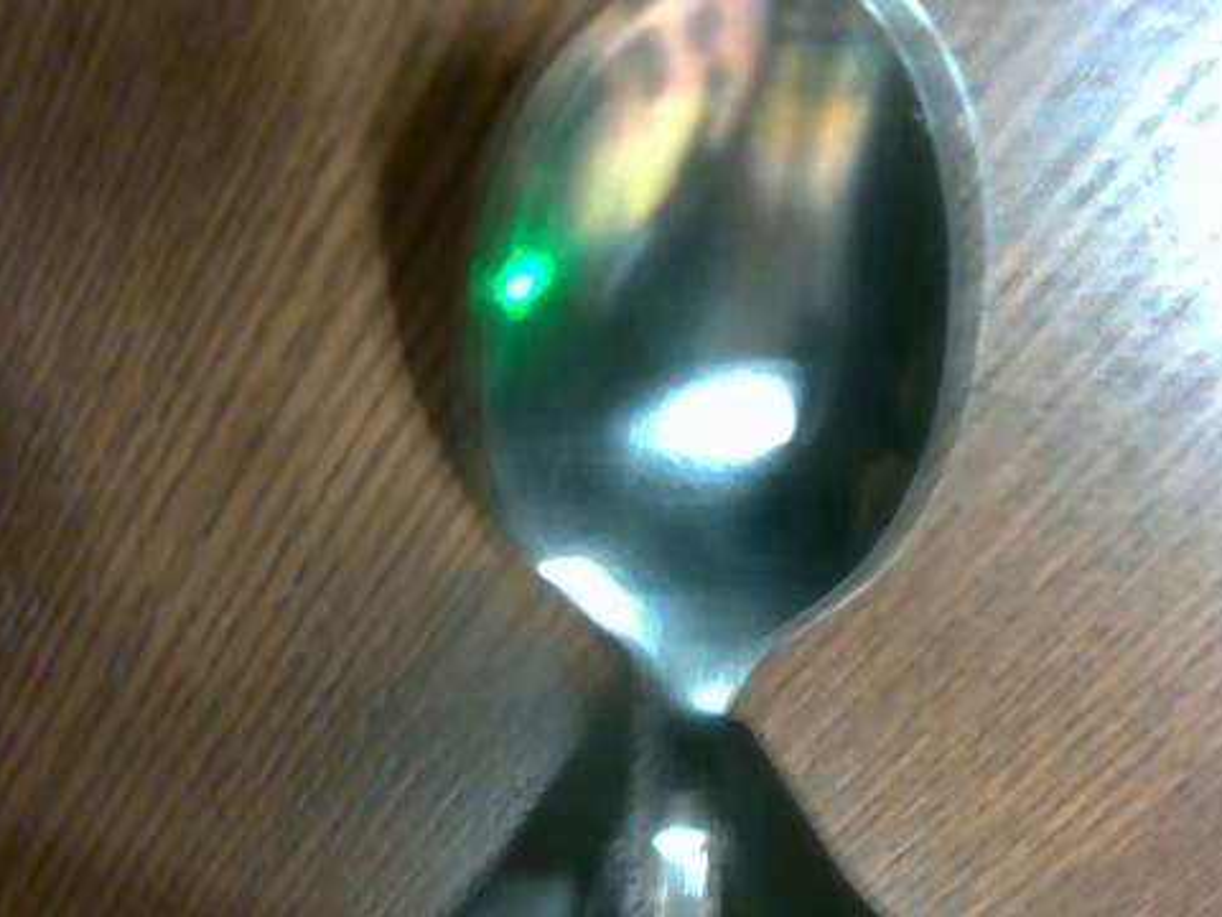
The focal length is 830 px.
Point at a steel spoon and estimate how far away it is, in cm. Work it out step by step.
Position in the image: (729, 255)
Edge pixels: (481, 457), (937, 459)
Size in pixels = √((937 − 481)² + (459 − 457)²) = 456 px
True size ≈ 4.6 cm
Distance from the camera = focal length × true size / size in pixels = 830 × 4.6 / 456 = 8.4 cm
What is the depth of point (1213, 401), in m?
0.083
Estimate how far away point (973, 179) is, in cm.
7.5
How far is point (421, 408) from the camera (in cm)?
8.3
